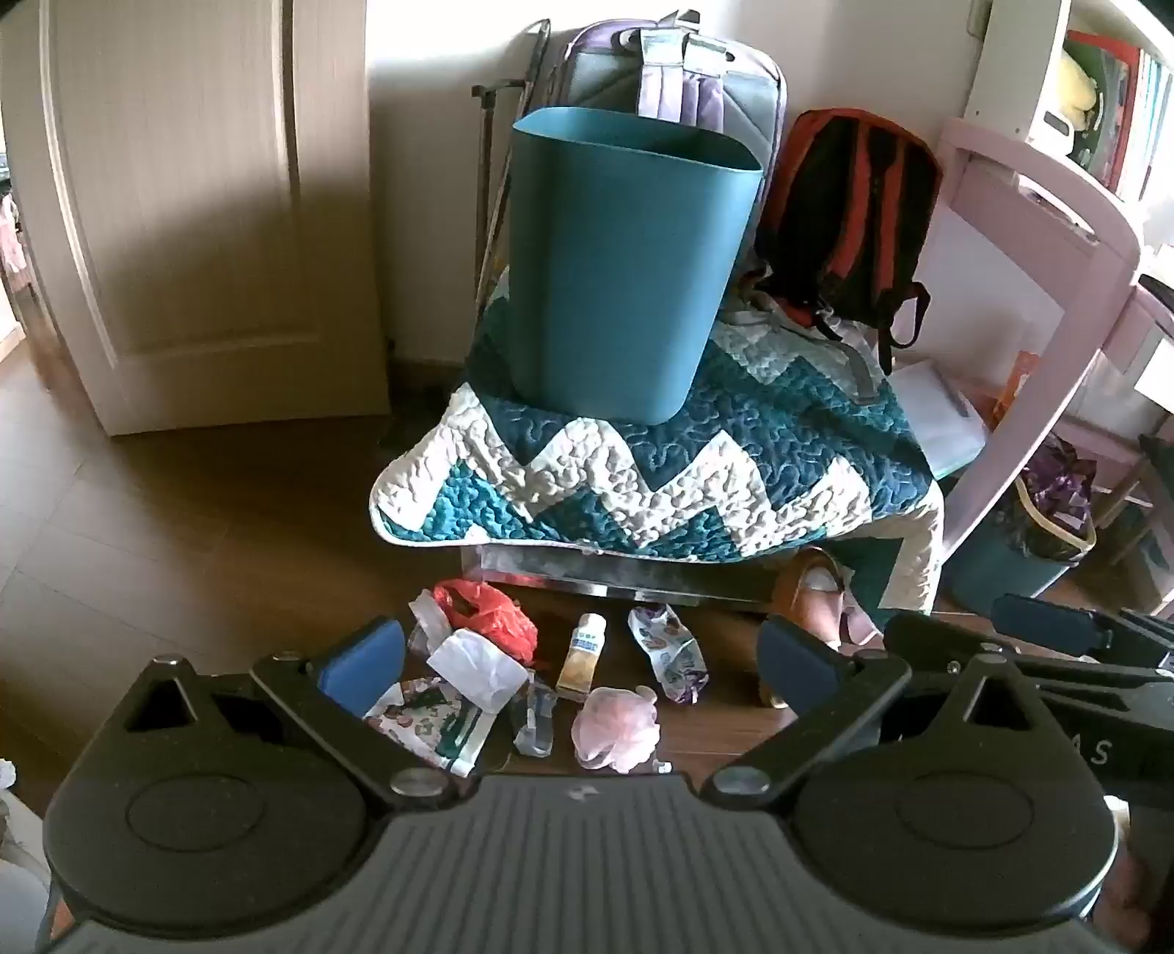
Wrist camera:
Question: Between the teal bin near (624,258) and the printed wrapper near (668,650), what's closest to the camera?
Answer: The teal bin is nearer the lens.

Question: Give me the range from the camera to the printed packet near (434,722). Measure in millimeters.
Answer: Approximately 677 mm.

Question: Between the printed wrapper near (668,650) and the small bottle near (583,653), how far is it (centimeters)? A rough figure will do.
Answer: About 13 cm, straight-line.

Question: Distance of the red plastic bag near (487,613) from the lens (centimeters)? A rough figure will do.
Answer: It's about 77 cm away.

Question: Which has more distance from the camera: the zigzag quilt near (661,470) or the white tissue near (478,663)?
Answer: The white tissue is the more distant one.

